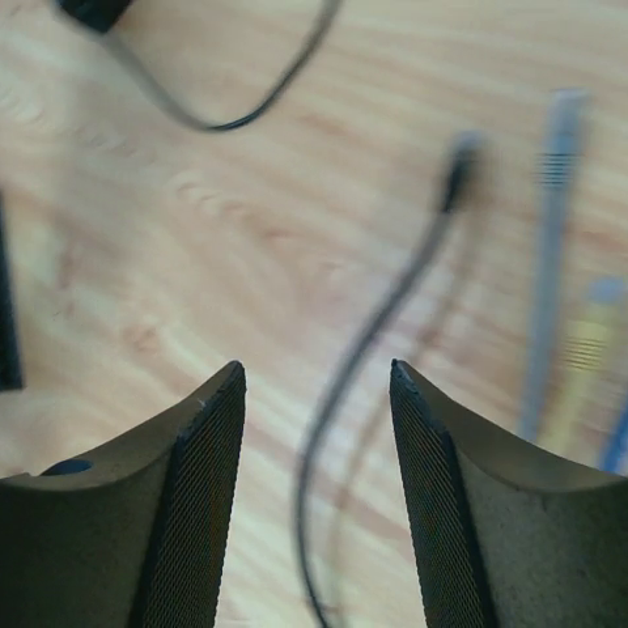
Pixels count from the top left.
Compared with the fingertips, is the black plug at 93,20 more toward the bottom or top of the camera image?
The black plug at 93,20 is nearer the top of the camera image than the fingertips.

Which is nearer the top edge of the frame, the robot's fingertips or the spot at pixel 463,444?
The robot's fingertips are nearer the top of the frame than the spot at pixel 463,444.

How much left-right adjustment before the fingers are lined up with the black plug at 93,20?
Close to 149 millimetres left.

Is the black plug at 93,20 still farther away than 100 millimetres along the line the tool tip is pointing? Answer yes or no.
Yes.

